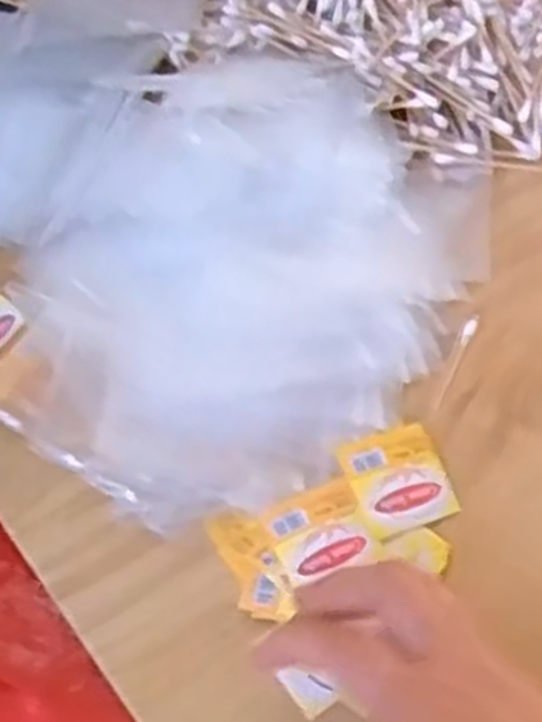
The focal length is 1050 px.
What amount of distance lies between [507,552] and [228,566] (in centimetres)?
11.3

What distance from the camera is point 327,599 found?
364 millimetres

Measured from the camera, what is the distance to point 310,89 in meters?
0.494

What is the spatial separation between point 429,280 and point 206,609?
0.169 meters

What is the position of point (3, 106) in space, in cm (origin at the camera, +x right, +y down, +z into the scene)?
(-12.7, -12.1, 55.1)

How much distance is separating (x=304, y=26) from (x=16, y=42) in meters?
0.149

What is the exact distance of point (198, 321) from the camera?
0.450 m

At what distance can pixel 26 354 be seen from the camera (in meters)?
0.470

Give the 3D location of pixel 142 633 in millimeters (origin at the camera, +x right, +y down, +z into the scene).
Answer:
(-51, 108, 420)

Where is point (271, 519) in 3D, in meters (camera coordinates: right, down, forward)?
(0.000, 0.065, 0.429)

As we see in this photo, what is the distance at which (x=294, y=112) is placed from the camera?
1.603 feet

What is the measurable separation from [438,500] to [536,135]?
0.195 metres

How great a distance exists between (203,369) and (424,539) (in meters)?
0.114

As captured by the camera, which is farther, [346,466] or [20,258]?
[20,258]

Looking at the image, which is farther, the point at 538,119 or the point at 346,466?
the point at 538,119

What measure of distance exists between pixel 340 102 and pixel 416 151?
0.052 meters

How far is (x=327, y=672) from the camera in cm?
34.9

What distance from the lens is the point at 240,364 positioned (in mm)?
442

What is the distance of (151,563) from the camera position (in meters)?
0.437

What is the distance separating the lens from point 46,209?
0.528 m
